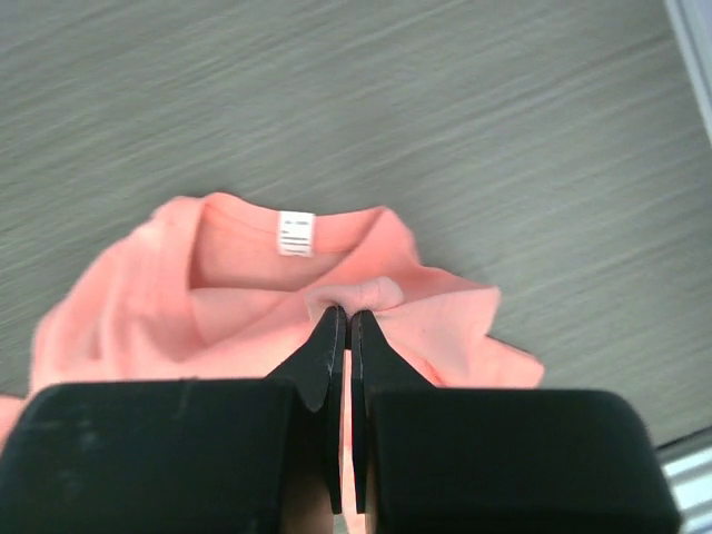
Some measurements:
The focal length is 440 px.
<question>So is the spot at (26, 105) further from the camera than 10 centimetres, would you say? Return a boolean.</question>
<answer>True</answer>
<question>What distance is the spot at (554, 28) from the camera at in centimeters? Leave out the unit.</question>
<answer>32.6</answer>
<question>Roughly how far is the spot at (178, 216) from the spot at (71, 238) in the actual scene in centimeters? Leave out the unit.</question>
<answer>9.4</answer>
<question>what is distance between the spot at (26, 105) and the spot at (485, 203)
[centimeters] Leave out the unit.</question>
<answer>35.6</answer>
